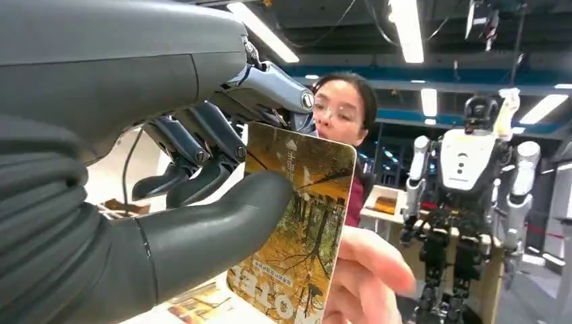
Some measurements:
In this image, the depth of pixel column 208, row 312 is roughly 15.1 inches.
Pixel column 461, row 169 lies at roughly 50.9 inches from the camera.
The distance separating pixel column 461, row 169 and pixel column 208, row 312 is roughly 50.1 inches.
